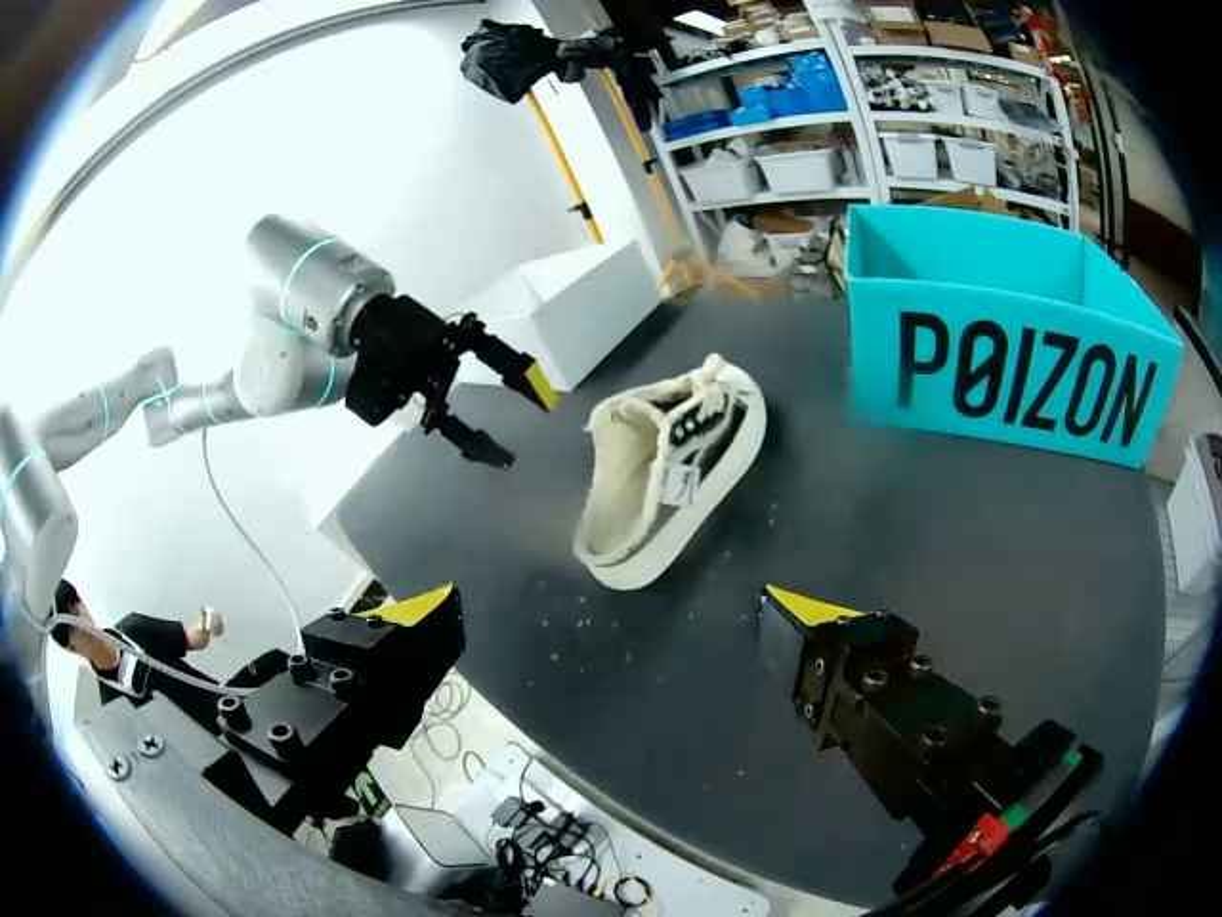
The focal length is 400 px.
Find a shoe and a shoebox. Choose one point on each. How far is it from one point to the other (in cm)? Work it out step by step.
Shoe: pixel (676, 440), depth ≈ 32.3 cm
Shoebox: pixel (566, 306), depth ≈ 57.5 cm
Difference across the image ≈ 24.2 cm
Depth difference = 57.5 - 32.3 = 25.2 cm
Straight-line distance = √(difference across the image² + depth difference²) = √(24.2² + 25.2²) = 34.9 cm
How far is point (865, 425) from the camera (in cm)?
34.8
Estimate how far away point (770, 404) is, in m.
0.43
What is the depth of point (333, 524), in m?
1.02
